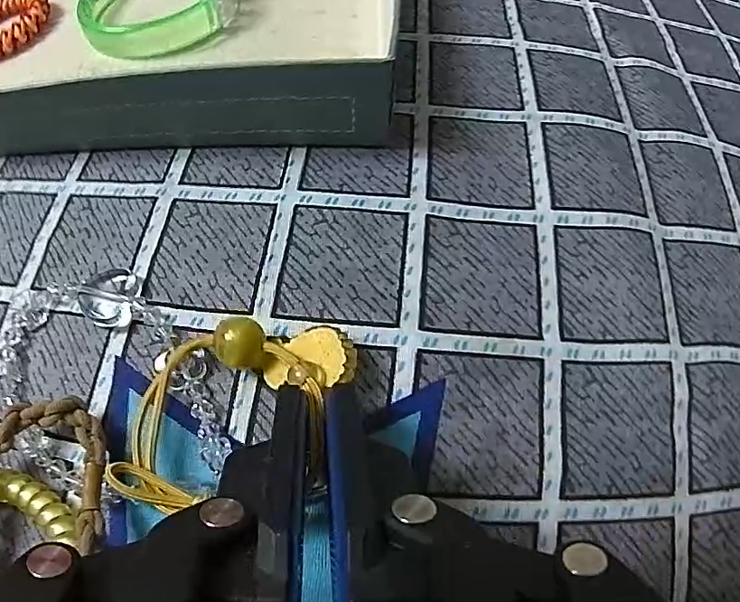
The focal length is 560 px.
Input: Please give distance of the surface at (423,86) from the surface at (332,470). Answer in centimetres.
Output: Just about 15 cm.
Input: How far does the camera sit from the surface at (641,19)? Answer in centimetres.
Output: The camera is 22 cm from the surface at (641,19).
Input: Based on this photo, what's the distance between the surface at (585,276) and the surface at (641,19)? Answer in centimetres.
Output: I'd say 16 cm.
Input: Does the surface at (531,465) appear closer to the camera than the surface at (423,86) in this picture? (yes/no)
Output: yes
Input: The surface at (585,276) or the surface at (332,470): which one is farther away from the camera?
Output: I'd go with the surface at (585,276).
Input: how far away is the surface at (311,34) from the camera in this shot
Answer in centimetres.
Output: 20 cm from the camera.
